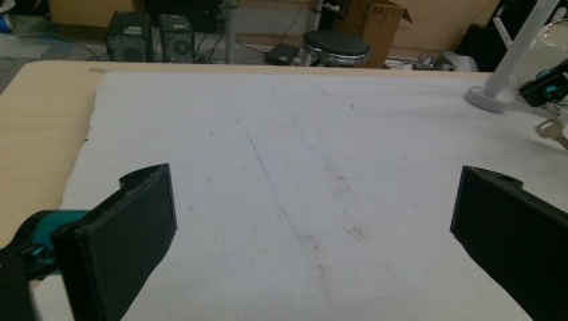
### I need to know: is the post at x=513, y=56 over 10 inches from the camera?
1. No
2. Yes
2

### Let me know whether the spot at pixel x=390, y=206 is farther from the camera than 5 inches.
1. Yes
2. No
1

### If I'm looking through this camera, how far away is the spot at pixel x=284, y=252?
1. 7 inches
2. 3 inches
1

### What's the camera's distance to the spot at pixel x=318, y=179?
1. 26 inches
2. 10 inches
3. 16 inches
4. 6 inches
2

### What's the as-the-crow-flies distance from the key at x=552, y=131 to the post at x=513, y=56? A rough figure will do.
5 inches

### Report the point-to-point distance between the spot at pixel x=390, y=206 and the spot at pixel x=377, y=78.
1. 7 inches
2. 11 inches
2

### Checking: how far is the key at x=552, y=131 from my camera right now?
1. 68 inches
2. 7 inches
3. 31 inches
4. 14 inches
4

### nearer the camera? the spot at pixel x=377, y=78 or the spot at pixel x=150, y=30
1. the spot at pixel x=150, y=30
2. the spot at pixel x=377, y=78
2

